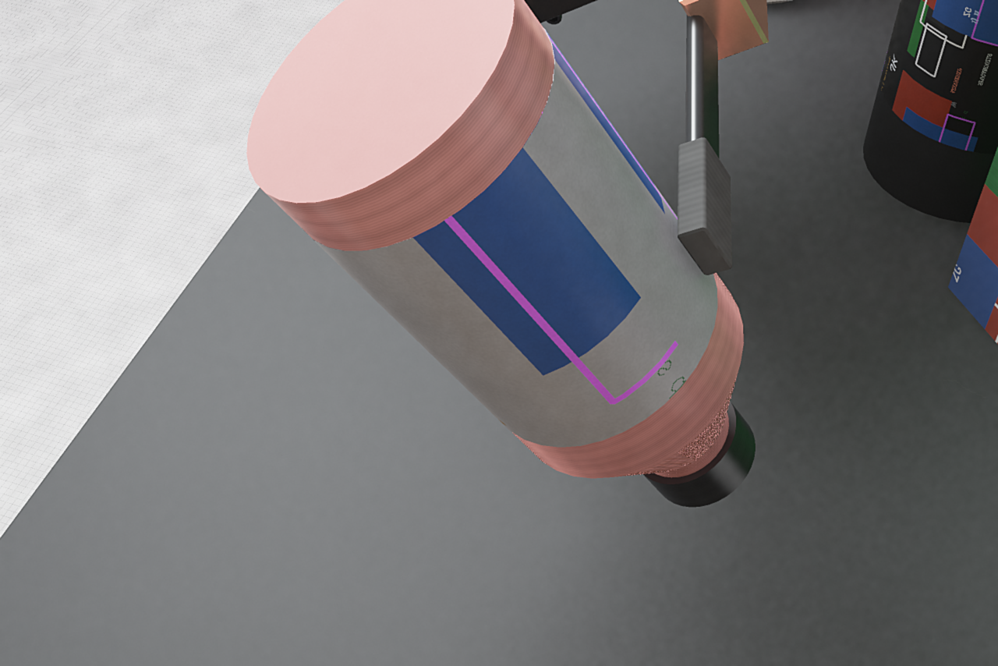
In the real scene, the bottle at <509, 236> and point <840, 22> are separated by 518 mm, point to point.
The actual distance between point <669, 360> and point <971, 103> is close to 332 mm.
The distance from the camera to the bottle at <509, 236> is 248 mm.
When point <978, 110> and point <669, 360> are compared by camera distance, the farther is point <978, 110>.
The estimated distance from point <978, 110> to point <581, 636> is 283 mm.
